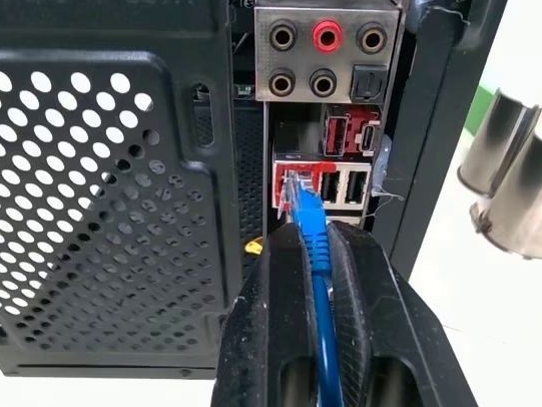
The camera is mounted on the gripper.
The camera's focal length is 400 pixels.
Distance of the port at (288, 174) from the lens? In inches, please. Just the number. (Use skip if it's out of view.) 5.3
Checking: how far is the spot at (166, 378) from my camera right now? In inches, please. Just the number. 8.3
